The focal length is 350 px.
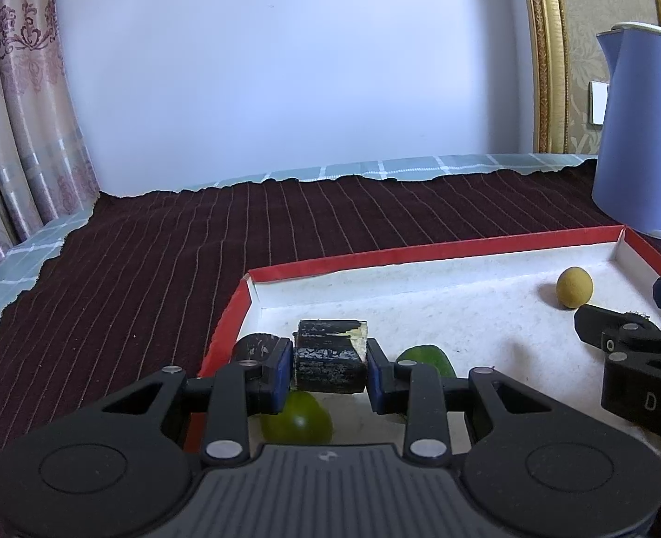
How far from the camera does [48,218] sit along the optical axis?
780 mm

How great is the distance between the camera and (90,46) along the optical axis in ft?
2.198

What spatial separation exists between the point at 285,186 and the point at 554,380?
1.336 ft

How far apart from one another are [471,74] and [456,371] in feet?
2.259

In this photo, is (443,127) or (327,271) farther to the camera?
(443,127)

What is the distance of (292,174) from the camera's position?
526 millimetres

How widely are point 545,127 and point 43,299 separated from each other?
2.838 feet

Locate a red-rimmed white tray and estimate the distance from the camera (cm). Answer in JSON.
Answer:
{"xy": [424, 252], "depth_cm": 23.4}

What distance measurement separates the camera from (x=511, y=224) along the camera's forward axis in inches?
12.39

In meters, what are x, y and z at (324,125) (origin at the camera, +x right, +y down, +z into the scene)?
(-0.014, -0.327, 0.752)

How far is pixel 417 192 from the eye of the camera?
40.1cm

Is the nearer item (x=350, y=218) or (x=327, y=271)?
(x=327, y=271)

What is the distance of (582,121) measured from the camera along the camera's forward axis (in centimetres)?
53.1

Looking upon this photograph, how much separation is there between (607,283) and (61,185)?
126.9 cm

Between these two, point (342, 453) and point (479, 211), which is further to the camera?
point (479, 211)

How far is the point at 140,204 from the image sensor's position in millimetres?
527

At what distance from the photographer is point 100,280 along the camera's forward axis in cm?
32.9

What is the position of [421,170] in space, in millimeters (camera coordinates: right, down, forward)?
(131, -141, 473)
